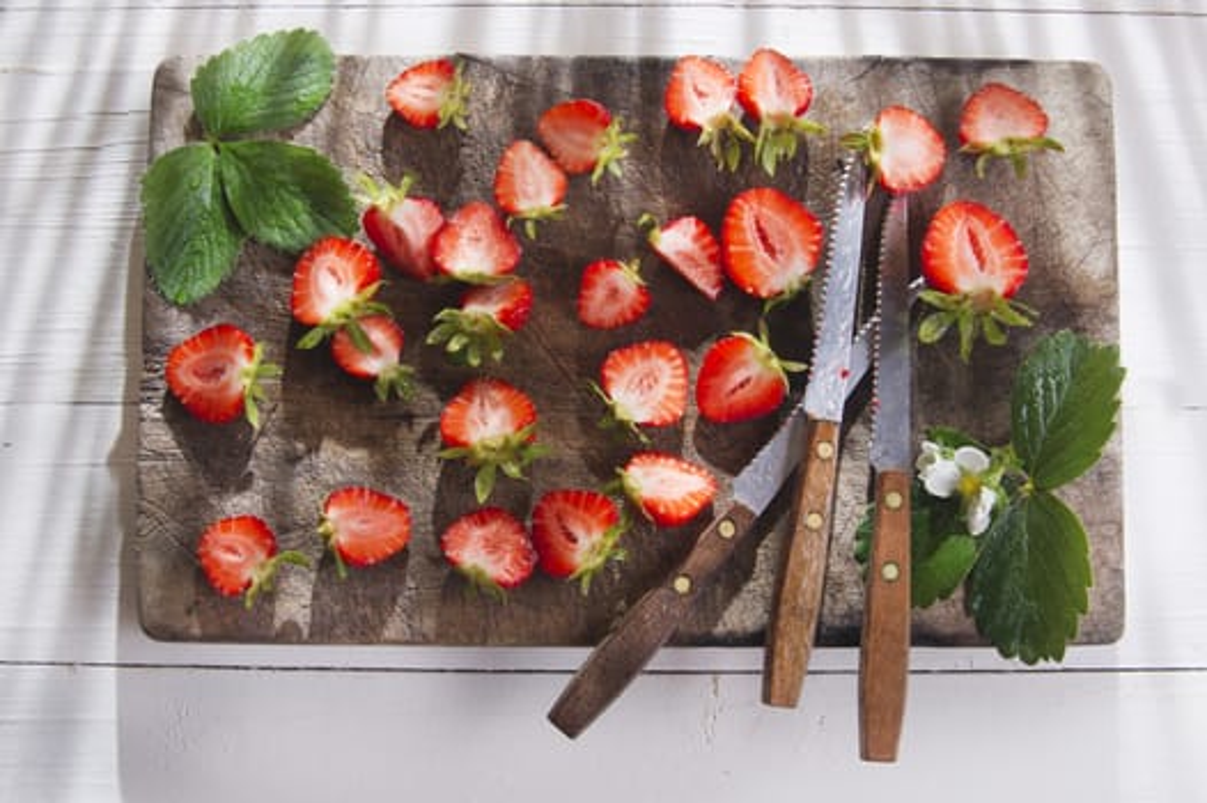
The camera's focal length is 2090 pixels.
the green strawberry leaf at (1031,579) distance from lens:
76.7 cm
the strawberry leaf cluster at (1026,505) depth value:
77.2 cm
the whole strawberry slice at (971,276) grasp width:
3.8 cm
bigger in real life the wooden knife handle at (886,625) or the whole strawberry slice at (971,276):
the wooden knife handle
